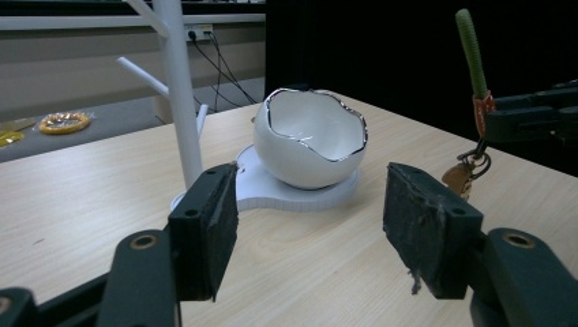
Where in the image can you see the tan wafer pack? I'd need a view that shows the tan wafer pack, and this one doesn't.
